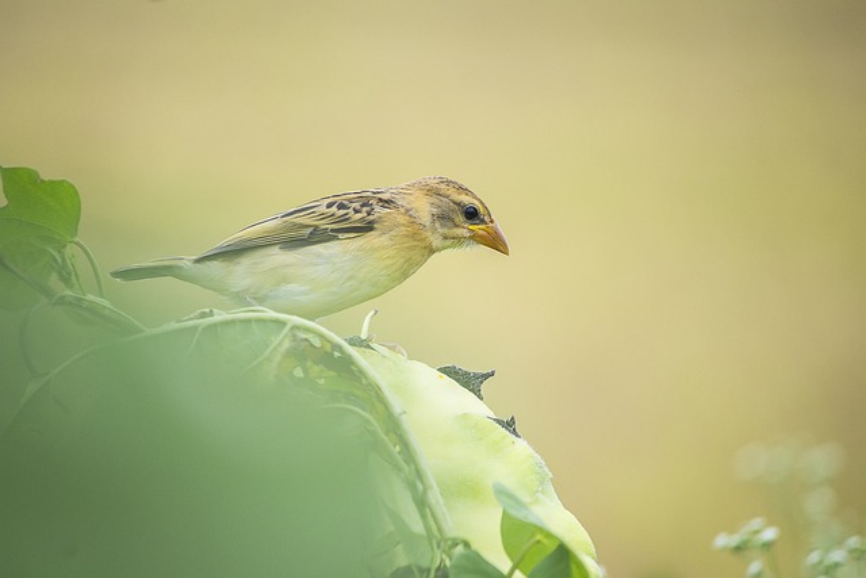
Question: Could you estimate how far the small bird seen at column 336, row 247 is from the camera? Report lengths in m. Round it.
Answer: 0.56 m

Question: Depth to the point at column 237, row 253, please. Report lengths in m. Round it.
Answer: 0.54 m

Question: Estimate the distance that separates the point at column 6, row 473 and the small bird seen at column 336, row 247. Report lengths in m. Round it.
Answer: 0.30 m

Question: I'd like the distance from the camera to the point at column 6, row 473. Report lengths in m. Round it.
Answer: 0.26 m

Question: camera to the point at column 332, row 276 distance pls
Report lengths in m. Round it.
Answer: 0.55 m

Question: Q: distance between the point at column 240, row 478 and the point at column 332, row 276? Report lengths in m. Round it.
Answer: 0.28 m

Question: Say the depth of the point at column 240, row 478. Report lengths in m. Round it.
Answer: 0.27 m

